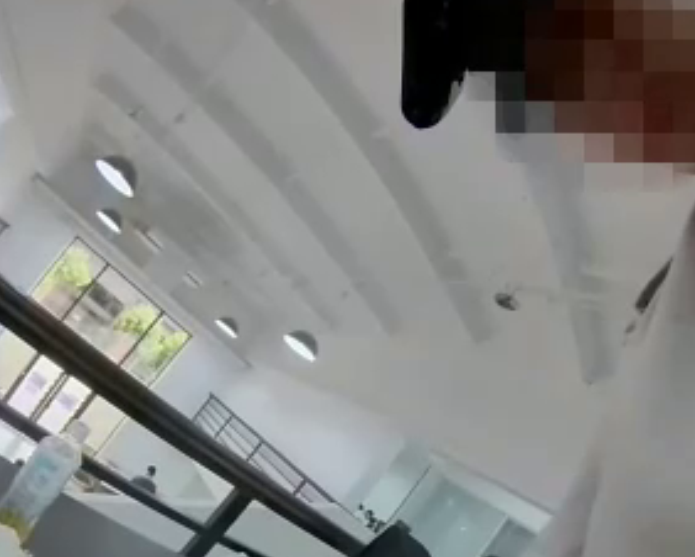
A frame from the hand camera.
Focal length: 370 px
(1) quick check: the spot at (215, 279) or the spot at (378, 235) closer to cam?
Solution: spot at (378, 235)
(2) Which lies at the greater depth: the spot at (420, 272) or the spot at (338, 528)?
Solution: spot at (420, 272)
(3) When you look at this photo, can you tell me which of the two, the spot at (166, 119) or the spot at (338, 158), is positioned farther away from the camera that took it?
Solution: spot at (166, 119)
